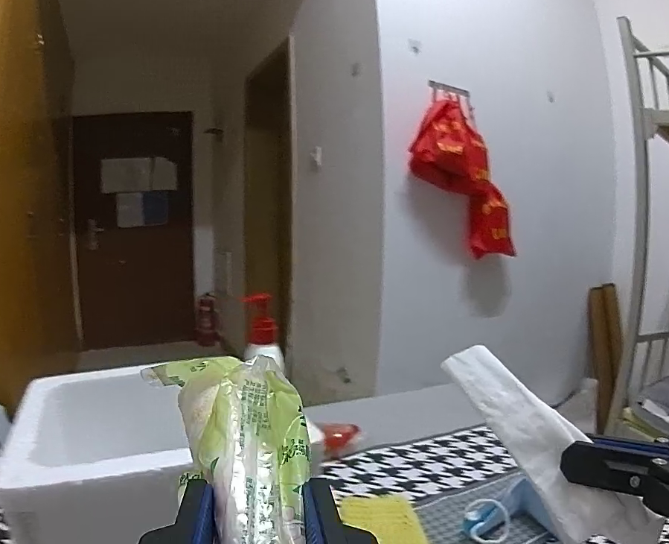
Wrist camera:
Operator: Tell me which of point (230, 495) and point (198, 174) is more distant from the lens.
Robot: point (198, 174)
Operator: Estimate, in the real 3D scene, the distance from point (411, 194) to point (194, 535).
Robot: 1.60m
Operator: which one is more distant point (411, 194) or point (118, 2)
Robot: point (118, 2)
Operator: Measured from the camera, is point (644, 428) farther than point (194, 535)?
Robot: yep
